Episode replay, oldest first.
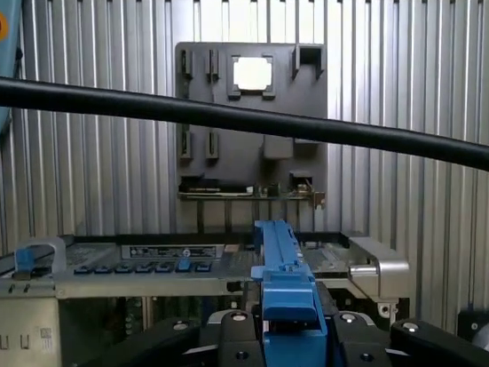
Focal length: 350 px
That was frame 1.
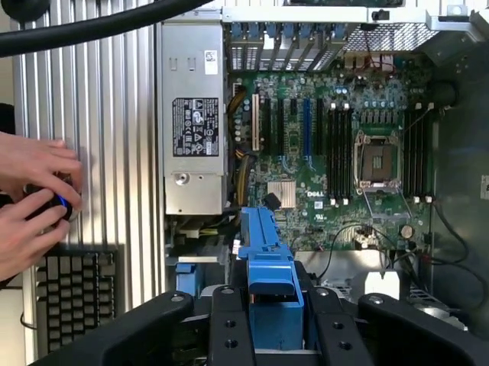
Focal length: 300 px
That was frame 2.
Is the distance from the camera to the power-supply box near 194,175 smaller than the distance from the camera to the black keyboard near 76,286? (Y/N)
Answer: Y
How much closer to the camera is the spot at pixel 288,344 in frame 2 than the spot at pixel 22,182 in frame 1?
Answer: 38.8 centimeters
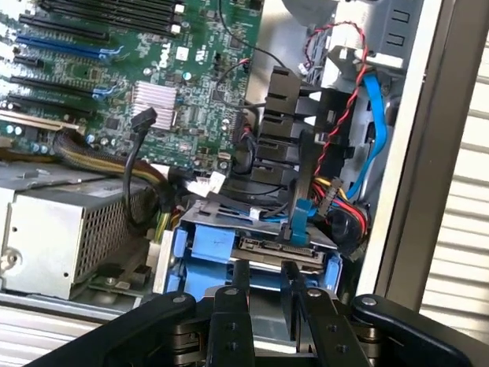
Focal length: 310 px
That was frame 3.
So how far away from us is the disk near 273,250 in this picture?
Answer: about 21.4 centimeters
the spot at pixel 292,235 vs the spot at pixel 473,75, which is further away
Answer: the spot at pixel 473,75
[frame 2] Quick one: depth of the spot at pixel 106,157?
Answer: about 49.4 centimeters
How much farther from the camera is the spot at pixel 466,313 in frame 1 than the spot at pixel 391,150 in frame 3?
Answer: 30.5 centimeters
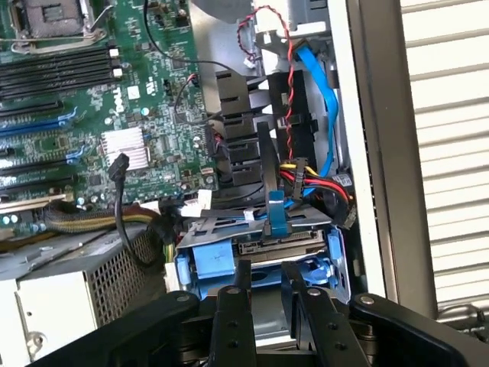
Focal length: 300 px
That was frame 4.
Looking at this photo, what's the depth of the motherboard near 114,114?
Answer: about 33.3 centimeters
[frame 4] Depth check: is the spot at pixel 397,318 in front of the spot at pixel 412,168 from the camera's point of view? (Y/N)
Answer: Y
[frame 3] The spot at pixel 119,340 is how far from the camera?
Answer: about 8.0 centimeters
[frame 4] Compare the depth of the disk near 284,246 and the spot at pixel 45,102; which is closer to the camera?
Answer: the disk near 284,246
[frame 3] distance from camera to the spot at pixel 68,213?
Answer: about 19.5 centimeters
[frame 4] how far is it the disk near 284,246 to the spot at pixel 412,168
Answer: about 9.8 centimeters
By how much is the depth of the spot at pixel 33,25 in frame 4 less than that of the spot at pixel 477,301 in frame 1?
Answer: 17.6 centimeters
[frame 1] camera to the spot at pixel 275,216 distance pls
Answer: about 49.9 centimeters
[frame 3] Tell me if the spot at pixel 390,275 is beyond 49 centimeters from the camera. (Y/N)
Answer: N
